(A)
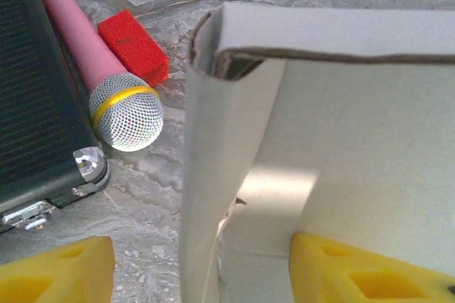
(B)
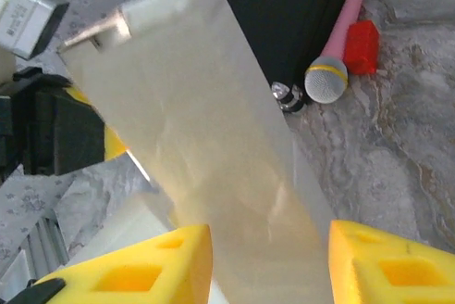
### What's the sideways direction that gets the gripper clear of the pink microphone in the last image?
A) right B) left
B) left

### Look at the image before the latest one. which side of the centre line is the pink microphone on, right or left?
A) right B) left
B) left

